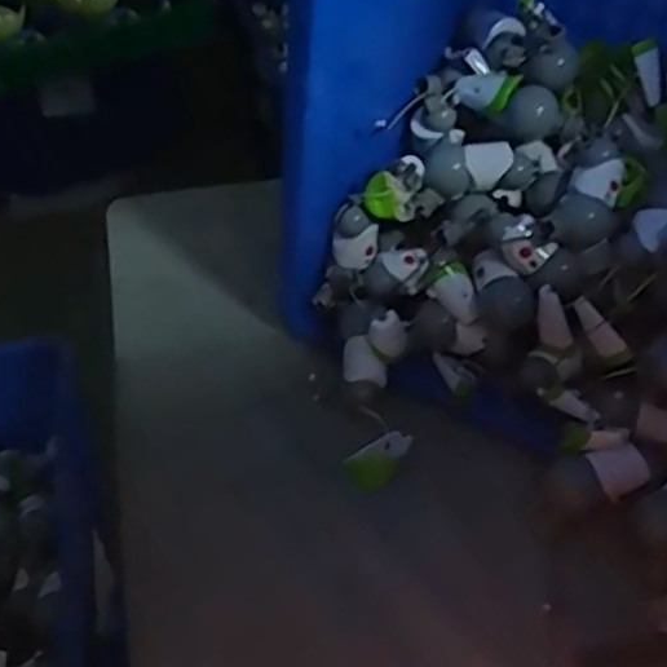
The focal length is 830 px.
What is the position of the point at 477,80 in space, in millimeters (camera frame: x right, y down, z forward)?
(99, -175, 574)

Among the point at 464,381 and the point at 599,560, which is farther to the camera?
the point at 464,381

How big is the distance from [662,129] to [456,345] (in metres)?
0.20

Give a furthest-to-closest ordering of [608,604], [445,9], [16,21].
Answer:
[16,21] > [445,9] > [608,604]

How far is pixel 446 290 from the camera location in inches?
22.17

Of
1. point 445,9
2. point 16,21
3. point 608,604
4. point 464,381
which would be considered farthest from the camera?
point 16,21

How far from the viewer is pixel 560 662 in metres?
0.49

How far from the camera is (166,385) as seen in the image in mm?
613

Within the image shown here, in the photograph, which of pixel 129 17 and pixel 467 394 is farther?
pixel 129 17

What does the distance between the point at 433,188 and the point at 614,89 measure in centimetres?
13.7

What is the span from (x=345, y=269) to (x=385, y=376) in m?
0.08

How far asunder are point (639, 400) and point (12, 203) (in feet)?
5.67

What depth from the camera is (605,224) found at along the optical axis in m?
0.54

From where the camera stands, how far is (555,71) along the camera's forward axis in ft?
1.83

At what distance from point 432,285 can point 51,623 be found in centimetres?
43.8

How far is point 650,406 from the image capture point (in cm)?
52.7

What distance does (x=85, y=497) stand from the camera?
772 mm

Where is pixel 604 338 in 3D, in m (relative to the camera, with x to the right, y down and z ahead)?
(0.167, 0.003, 0.519)

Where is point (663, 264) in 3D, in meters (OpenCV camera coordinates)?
(0.201, -0.042, 0.513)

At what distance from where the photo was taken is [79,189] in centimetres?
194.5

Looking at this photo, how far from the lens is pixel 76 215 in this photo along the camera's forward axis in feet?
6.62

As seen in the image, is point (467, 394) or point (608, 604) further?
point (467, 394)

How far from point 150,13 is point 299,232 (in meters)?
1.09
